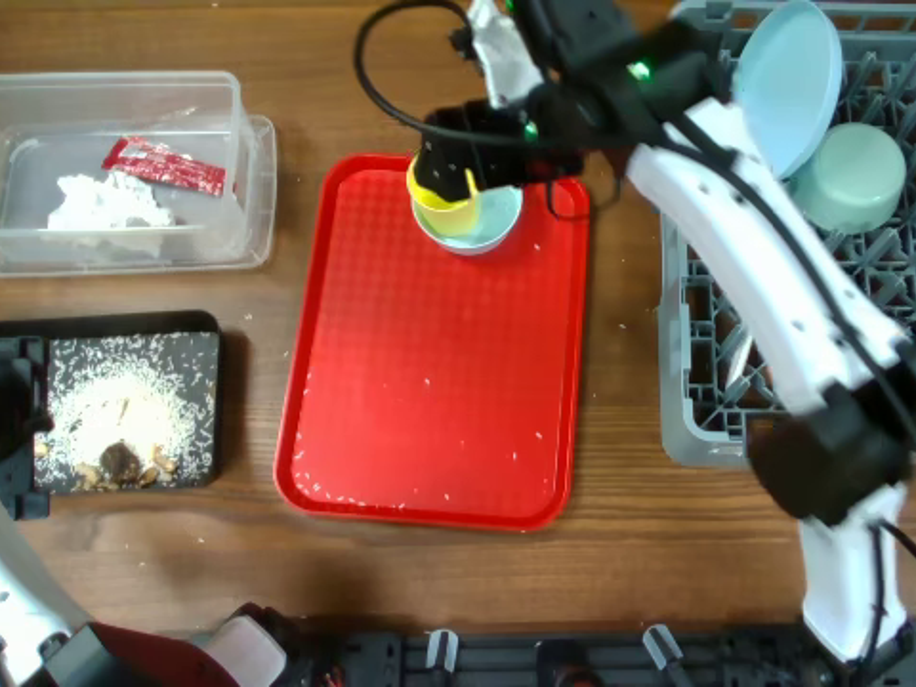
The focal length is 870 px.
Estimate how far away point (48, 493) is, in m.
0.67
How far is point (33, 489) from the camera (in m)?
0.64
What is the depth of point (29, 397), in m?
0.65
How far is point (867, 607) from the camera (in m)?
0.62
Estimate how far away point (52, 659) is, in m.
0.39
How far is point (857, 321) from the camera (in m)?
0.47
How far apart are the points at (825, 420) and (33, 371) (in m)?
0.56
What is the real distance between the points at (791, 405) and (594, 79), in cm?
21.6
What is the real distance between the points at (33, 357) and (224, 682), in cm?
34.5
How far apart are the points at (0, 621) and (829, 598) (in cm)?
52.2
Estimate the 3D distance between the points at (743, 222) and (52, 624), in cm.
39.7
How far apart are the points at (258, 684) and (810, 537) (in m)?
0.40
